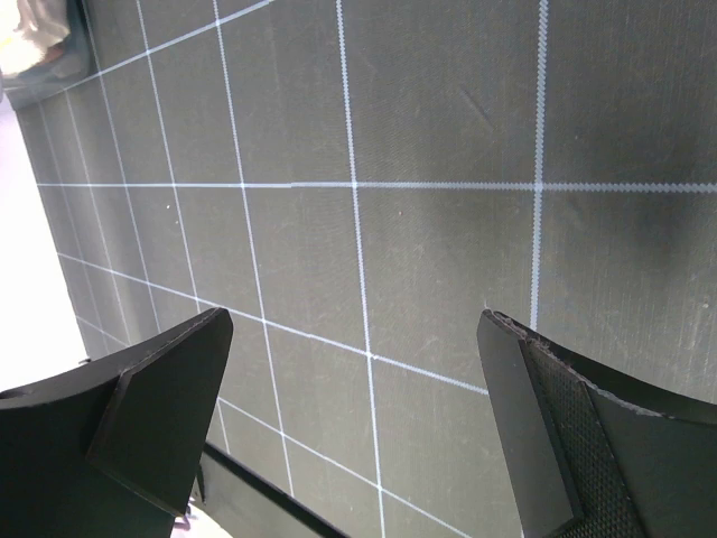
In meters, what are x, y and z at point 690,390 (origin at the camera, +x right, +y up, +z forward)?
(0.129, -0.048, 0.169)

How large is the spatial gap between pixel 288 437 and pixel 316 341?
119mm

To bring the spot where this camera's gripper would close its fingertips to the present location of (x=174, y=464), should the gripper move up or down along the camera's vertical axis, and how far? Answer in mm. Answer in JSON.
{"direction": "down", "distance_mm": 30}

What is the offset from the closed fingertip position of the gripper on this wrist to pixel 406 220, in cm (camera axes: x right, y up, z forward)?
(2.7, 4.4, 8.6)

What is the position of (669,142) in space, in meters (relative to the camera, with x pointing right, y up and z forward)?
(0.109, 0.044, 0.152)

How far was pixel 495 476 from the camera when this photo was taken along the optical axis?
24.3cm

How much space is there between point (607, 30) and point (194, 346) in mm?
174

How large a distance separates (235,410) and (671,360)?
0.37 m

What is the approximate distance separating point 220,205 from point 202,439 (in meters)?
0.25

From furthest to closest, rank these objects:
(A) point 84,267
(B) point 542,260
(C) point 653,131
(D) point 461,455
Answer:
1. (A) point 84,267
2. (D) point 461,455
3. (B) point 542,260
4. (C) point 653,131

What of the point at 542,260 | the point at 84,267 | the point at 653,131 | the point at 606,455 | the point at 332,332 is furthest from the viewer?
the point at 84,267

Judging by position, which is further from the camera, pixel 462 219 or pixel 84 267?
pixel 84 267

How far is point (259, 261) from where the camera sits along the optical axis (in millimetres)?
334

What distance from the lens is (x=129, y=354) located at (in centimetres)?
9.8

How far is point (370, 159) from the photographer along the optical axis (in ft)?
0.79

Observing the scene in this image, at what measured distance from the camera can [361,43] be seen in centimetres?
22.3

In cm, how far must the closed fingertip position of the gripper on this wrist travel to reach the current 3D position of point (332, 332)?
15.5

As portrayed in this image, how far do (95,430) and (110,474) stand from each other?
0.01 meters

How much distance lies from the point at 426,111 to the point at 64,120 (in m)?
0.50

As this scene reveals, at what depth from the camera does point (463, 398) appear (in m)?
0.24

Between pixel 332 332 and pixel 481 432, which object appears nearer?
pixel 481 432

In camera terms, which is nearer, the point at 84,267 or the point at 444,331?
the point at 444,331

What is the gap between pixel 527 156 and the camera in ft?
0.61

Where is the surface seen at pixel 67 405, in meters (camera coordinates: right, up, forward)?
(-0.046, -0.021, 0.068)

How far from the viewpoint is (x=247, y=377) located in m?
0.40

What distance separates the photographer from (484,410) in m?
0.24

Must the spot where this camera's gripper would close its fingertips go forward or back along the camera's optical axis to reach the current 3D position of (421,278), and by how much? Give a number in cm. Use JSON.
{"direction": "forward", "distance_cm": 9.0}
